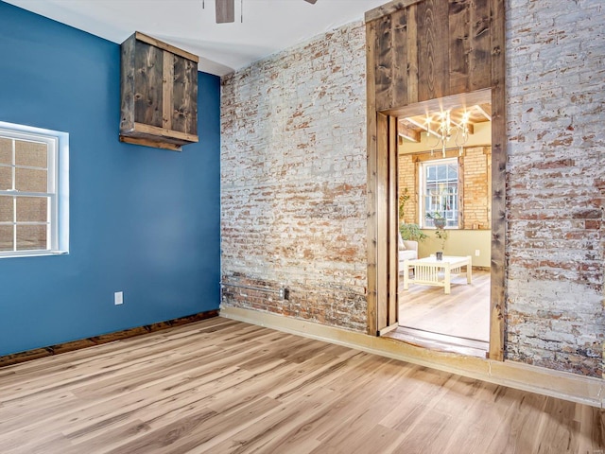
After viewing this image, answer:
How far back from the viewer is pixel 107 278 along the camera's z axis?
3887mm

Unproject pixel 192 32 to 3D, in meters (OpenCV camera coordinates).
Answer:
(-1.11, -1.96, 3.82)

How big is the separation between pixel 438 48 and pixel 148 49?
2.76m

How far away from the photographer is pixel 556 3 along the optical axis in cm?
263

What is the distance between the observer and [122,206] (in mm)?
4004

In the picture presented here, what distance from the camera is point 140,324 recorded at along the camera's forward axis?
4.16 meters

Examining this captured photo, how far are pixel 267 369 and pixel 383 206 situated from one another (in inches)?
70.6

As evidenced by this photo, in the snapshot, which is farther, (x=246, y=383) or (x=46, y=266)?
(x=46, y=266)

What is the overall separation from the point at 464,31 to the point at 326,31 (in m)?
1.39

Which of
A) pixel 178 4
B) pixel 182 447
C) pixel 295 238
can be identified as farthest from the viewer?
pixel 295 238

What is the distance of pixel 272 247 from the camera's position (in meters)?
4.38

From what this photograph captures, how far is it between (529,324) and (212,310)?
357 centimetres

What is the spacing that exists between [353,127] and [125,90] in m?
2.34

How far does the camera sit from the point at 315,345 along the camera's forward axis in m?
3.72

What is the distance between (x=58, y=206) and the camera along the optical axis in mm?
3609

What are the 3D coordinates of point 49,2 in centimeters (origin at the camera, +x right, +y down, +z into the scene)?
(-215, -191, 322)

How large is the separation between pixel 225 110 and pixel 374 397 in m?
3.84

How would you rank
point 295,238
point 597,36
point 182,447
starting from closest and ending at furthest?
point 182,447
point 597,36
point 295,238

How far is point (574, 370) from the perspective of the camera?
2.56 metres

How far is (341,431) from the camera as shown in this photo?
2182 mm

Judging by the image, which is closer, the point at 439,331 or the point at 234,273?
the point at 439,331

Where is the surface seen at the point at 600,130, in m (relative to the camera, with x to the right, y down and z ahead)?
(1.95, -0.63, 2.48)
